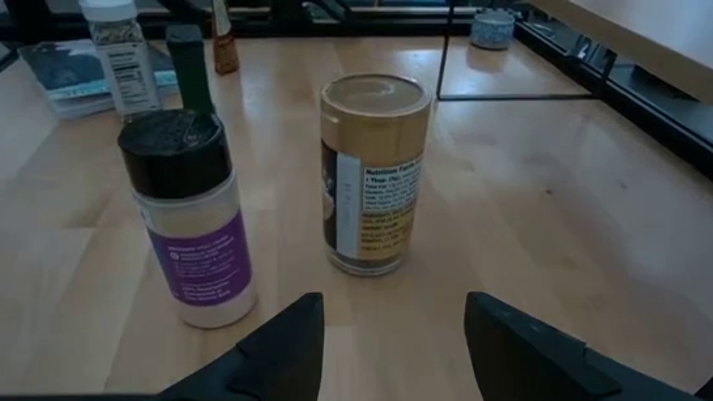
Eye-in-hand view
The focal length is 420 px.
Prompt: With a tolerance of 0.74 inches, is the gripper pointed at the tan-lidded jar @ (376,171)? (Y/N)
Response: Y

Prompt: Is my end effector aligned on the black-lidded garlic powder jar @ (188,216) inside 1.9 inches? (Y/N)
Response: N

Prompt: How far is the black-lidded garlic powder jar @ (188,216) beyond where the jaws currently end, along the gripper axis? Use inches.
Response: 3 inches

